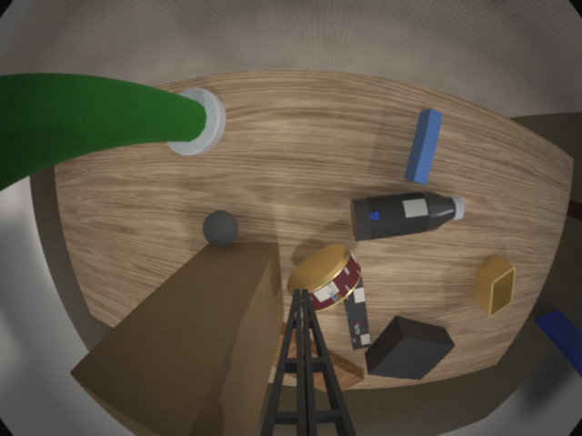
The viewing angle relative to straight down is 17 degrees.
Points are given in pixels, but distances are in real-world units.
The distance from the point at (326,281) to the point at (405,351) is 20 cm.
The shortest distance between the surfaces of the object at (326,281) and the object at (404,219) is 1 cm.
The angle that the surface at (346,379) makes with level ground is 0 degrees.
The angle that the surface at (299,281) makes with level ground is 90 degrees.
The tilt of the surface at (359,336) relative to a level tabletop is 0 degrees.
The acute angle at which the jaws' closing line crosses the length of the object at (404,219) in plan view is 9 degrees.
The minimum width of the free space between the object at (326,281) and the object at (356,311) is 2 cm.
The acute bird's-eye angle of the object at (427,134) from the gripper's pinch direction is 77 degrees.
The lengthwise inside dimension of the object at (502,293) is 7 cm.
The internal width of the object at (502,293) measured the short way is 5 cm.
